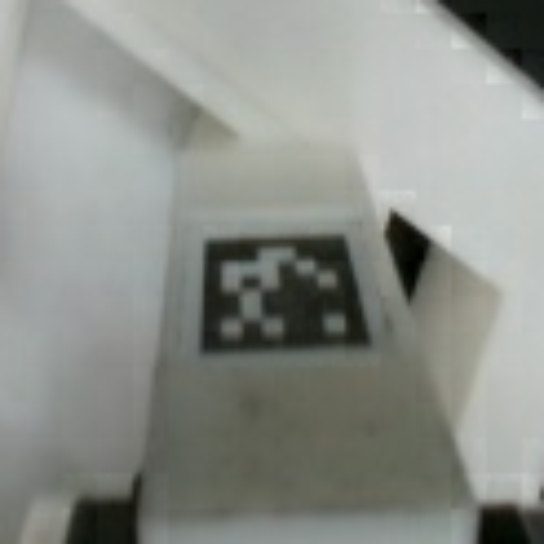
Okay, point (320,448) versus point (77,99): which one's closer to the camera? The closer one is point (320,448).
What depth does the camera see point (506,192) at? Roughly 12.9 centimetres from the viewpoint.
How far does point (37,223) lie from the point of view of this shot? Close to 14.8 centimetres.
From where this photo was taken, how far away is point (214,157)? Estimated at 12.0 centimetres.
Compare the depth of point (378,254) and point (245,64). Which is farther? I think point (245,64).
